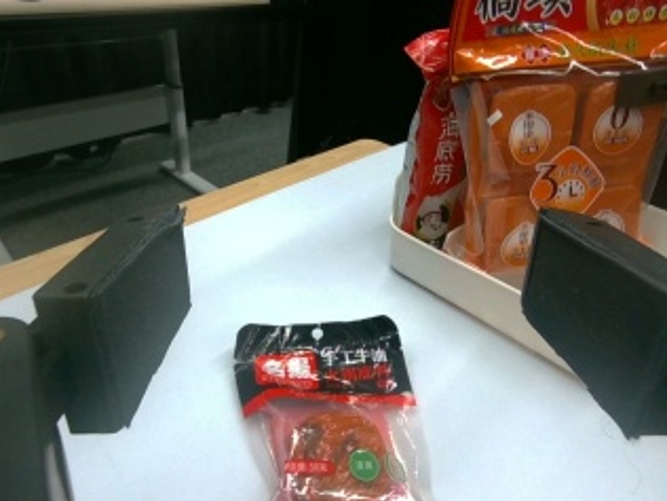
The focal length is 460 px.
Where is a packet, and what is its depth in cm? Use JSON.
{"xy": [326, 394], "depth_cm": 29.2}
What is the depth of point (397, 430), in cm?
28.6
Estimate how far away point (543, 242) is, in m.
0.09
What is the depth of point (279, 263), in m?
0.43
